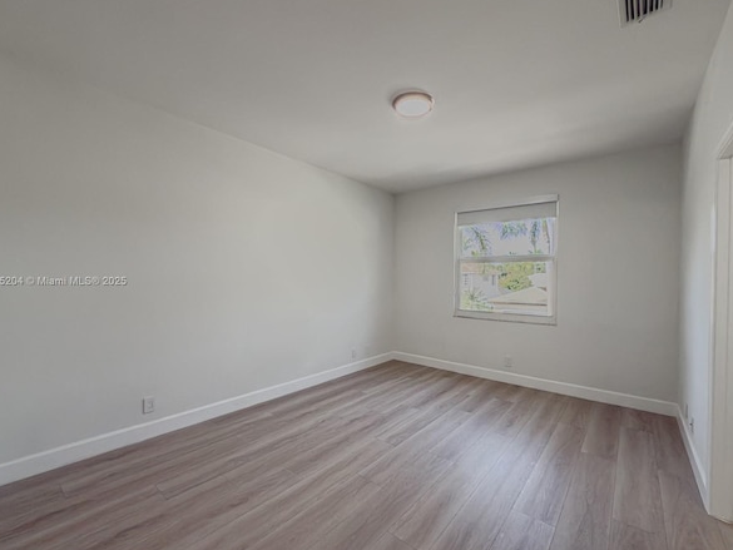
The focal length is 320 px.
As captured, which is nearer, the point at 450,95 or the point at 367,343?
the point at 450,95

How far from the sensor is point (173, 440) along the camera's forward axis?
251 cm

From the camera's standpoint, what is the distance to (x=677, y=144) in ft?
10.1

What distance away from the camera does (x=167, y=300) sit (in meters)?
2.65

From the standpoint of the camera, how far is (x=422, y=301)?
15.6ft

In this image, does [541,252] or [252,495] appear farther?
[541,252]

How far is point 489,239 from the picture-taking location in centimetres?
423

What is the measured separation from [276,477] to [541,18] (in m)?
3.02

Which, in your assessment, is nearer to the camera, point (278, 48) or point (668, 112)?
point (278, 48)

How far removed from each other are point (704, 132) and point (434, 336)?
3349 millimetres

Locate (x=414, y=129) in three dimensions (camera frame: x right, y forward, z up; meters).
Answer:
(0.42, 2.89, 1.28)

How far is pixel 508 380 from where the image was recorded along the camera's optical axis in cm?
394

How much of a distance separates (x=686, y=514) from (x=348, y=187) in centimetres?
411

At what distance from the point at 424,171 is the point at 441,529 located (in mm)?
3525

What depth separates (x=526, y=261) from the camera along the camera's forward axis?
3.91 m

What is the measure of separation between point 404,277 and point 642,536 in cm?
372

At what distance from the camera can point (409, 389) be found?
3.73 metres

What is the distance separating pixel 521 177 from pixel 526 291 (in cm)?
138

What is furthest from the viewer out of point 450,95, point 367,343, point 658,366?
point 367,343

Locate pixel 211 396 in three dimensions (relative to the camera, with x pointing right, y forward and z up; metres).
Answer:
(-1.41, 2.90, -1.11)

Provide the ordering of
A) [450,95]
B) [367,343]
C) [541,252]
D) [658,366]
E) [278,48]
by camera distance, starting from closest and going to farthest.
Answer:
[278,48] → [450,95] → [658,366] → [541,252] → [367,343]

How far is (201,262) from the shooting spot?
2.86m

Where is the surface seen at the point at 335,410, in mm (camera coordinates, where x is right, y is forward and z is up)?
(-308, 3111, -1323)
